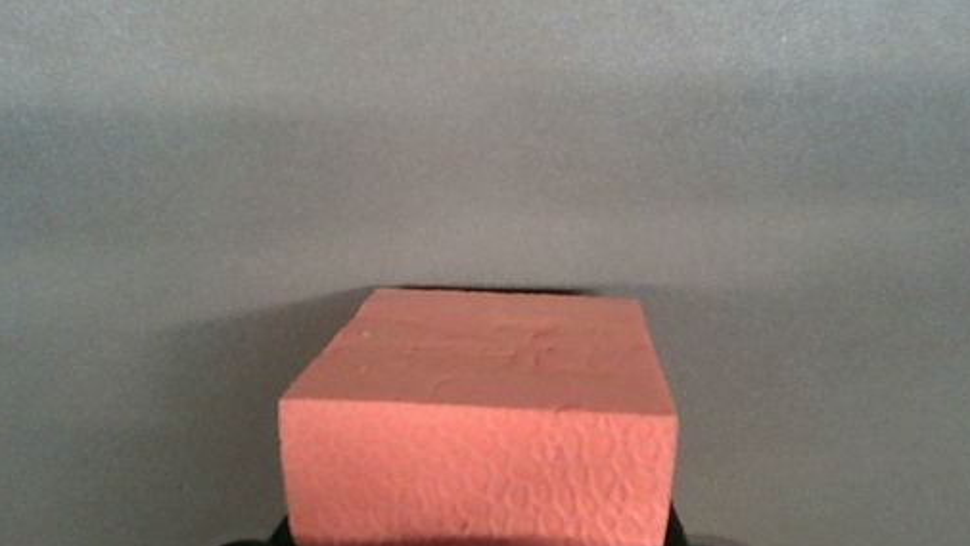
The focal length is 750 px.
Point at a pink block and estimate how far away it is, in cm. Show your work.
Position in the image: (480, 439)
Endpoints: (286, 488), (669, 488)
Span in pixels = 669 - 286 = 383 px
True span ≈ 5.8 cm
Distance = focal length × true span / span in pixels = 750 × 5.8 / 383 = 11.4 cm
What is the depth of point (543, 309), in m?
0.158
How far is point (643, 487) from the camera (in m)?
0.111
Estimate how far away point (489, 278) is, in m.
0.177
